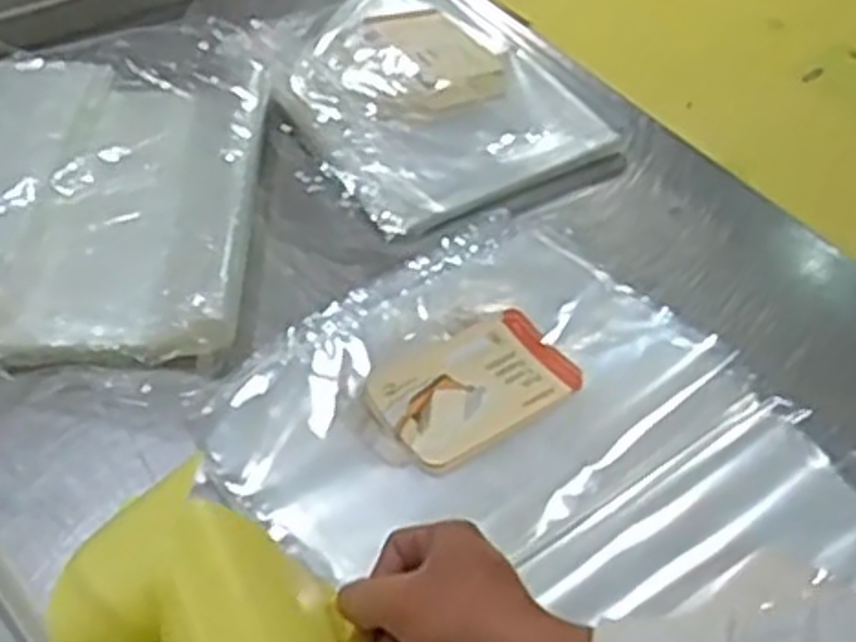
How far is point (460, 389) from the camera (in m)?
0.728
